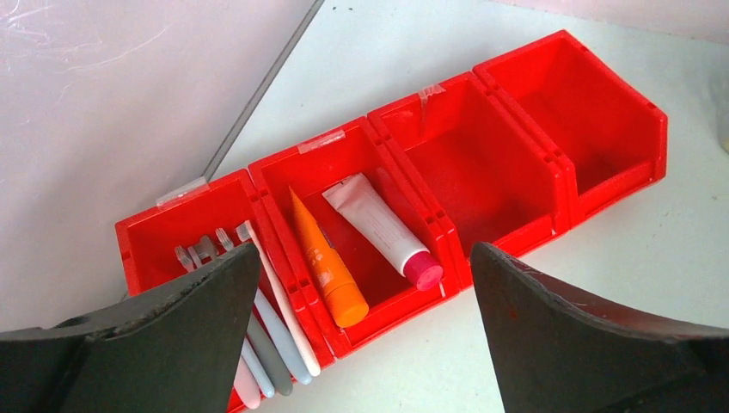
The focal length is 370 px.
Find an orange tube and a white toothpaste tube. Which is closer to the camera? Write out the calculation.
Orange tube: pixel (345, 301), depth ≈ 28.2 cm
White toothpaste tube: pixel (352, 198), depth ≈ 37.5 cm
Compare the depths: 28.2 < 37.5
Closer to the camera: orange tube
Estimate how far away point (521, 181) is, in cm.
36.1
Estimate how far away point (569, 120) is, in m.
0.422
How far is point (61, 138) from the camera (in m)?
0.302
